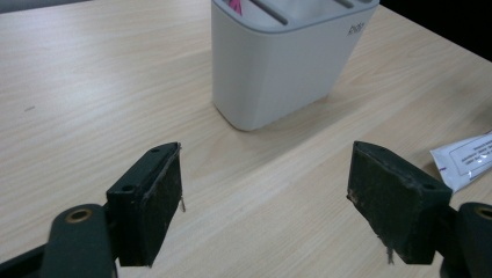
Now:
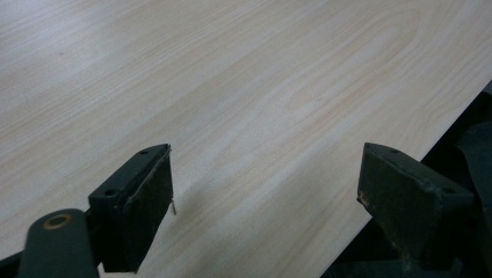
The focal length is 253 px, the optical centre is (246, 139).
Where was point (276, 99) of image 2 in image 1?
out of view
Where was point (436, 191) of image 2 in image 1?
on the gripper
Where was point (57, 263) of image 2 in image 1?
on the gripper
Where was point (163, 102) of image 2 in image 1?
out of view
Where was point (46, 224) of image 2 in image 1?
on the gripper
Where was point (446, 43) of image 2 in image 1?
out of view
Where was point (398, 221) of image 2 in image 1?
on the gripper
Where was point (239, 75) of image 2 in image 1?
out of view
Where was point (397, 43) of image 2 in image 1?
out of view
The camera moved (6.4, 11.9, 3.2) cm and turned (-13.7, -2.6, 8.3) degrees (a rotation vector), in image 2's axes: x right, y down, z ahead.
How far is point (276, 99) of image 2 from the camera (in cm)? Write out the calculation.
In image 1: out of view, so can't triangulate
Estimated depth: about 14.2 cm
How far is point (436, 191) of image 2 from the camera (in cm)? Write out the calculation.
In image 1: it moves with the camera, so can't triangulate
Estimated depth: about 6.2 cm
